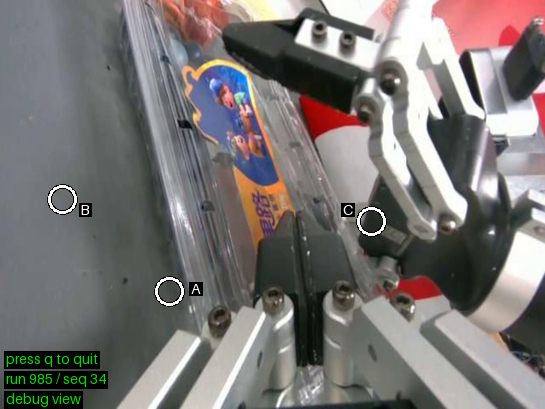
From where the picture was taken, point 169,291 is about 122 mm away.
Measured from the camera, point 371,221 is 139 mm away.
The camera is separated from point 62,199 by 103 mm.
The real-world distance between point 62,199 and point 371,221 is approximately 135 mm.
